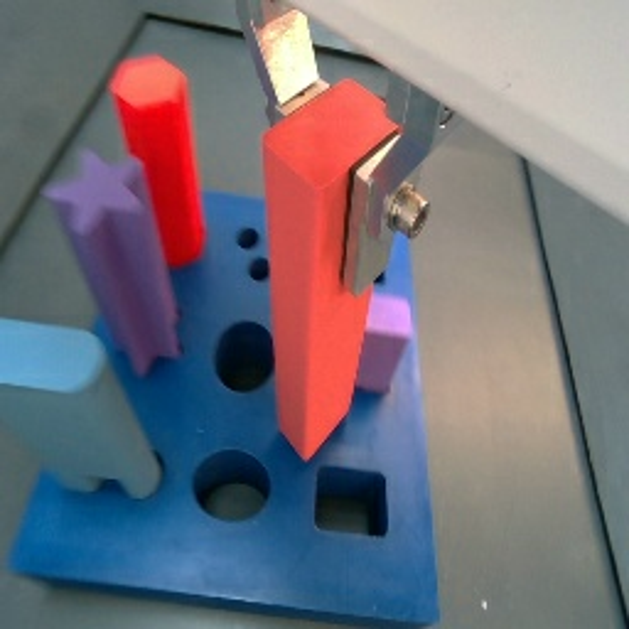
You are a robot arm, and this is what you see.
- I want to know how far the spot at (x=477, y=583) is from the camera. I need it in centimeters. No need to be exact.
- 26 cm
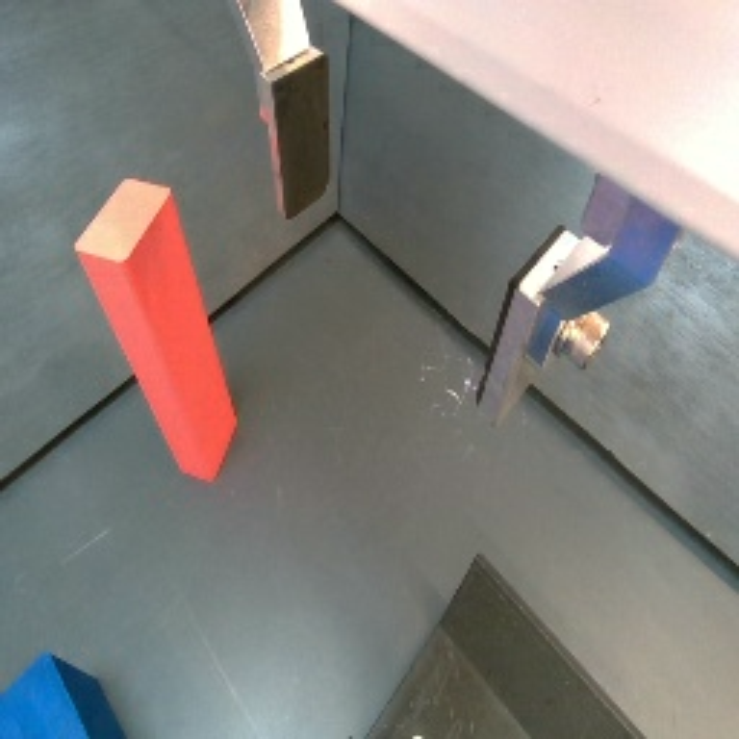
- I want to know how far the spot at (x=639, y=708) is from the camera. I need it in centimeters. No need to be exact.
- 25 cm
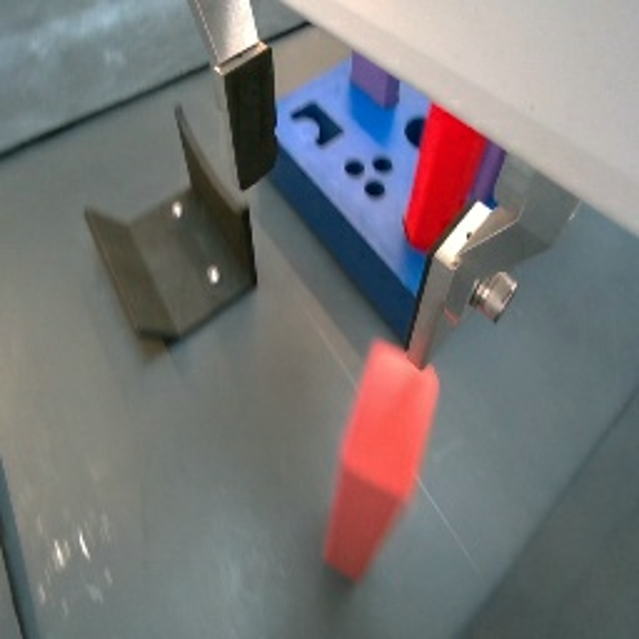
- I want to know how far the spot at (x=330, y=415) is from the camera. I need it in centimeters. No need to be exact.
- 30 cm
